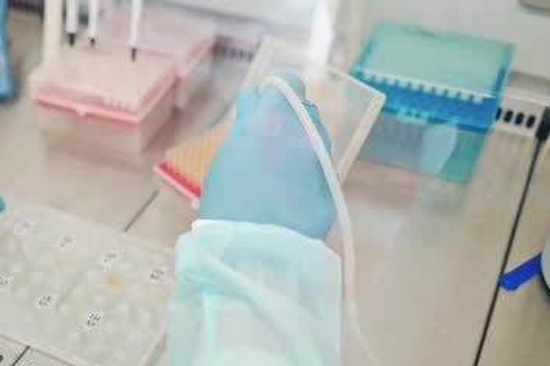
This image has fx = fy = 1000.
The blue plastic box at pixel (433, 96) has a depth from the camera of 87.1 cm.
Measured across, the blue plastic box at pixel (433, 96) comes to 13.0 cm.
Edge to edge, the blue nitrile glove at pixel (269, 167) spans 9.7 cm.
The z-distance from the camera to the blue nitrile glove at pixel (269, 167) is 70.4 cm.
